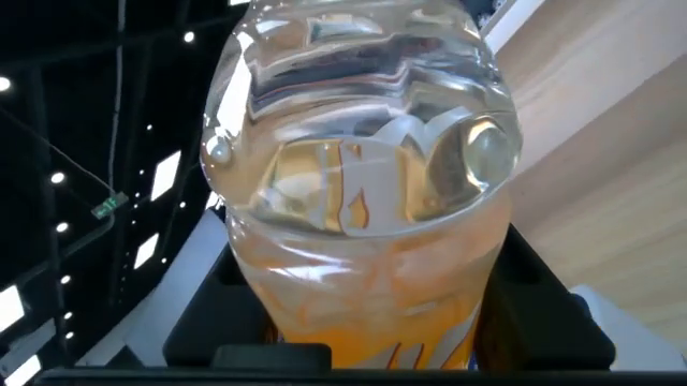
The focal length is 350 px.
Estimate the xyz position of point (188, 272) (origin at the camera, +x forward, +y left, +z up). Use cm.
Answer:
(76.0, 33.1, -17.3)

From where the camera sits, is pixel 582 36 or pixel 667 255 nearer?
pixel 667 255

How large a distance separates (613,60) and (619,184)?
13.8cm

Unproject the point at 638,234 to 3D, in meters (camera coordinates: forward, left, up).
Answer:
(0.318, -0.267, -0.038)

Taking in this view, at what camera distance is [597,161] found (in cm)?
44.6

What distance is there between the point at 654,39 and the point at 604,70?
0.152ft

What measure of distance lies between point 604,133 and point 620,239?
0.532ft

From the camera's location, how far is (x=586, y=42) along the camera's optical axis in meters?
0.389

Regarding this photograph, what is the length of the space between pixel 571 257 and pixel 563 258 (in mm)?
11

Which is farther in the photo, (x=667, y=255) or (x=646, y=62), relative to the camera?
(x=646, y=62)

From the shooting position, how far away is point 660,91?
388mm

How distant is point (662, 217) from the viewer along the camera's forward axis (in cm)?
30.7

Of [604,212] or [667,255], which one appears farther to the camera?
[604,212]

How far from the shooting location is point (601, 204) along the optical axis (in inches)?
15.20

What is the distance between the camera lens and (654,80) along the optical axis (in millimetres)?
385

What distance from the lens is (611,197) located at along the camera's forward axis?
37.9cm

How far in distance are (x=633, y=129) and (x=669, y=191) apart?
0.128 m

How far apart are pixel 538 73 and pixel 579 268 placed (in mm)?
233

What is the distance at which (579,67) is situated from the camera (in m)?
0.403

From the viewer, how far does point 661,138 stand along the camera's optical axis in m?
0.381

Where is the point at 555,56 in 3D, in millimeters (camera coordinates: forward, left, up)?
(409, -247, 158)
